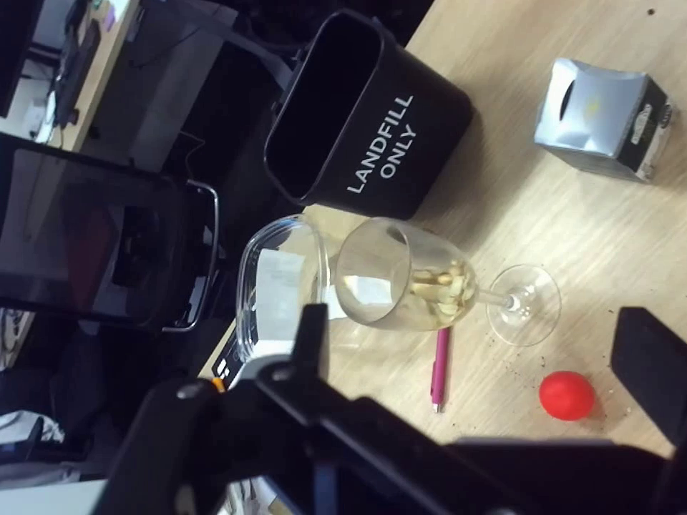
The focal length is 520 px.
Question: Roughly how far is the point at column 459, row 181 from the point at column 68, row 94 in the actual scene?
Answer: Approx. 237.9 cm.

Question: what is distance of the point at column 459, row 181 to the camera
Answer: Approx. 60.4 cm.

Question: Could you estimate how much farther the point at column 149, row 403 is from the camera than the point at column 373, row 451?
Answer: Approx. 2.3 cm.

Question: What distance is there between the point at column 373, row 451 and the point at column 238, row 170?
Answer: Approx. 314.2 cm.

